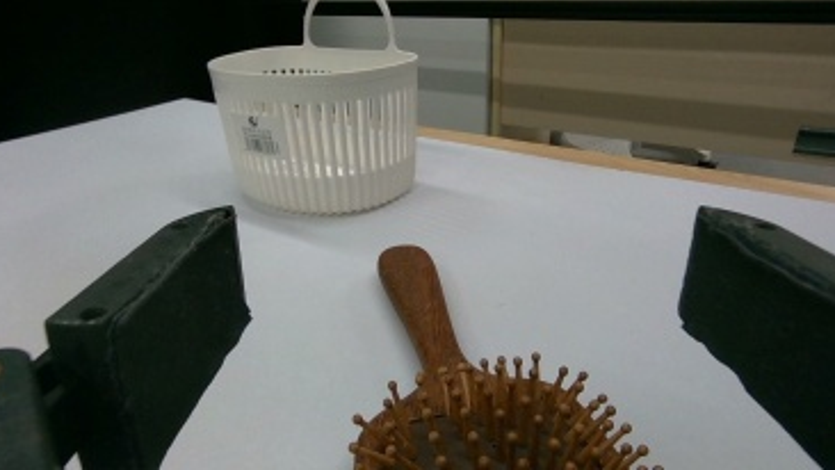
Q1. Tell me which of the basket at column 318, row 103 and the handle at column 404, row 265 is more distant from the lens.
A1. basket

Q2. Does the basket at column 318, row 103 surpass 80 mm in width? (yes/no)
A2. yes

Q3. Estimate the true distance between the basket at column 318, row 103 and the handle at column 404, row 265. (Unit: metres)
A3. 0.123

